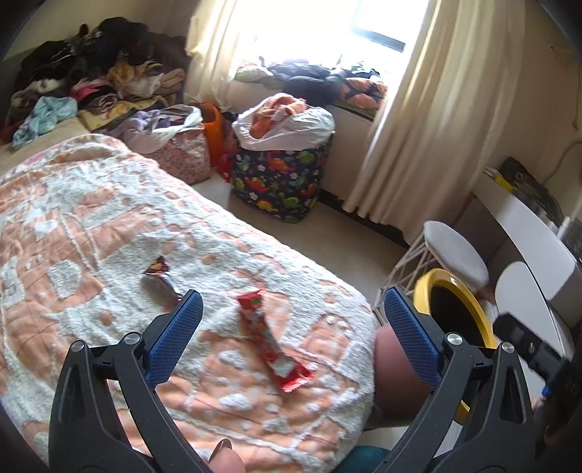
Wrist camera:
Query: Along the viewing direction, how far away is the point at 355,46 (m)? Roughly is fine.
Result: 1.46 m
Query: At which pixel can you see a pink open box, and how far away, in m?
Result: no pink open box in view
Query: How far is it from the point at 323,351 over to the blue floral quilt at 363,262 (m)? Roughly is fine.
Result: not in this picture
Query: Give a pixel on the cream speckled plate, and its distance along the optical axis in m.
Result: cream speckled plate not visible
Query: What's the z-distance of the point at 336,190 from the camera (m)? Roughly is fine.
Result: 1.40 m
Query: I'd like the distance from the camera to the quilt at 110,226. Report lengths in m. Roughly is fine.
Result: 0.23 m
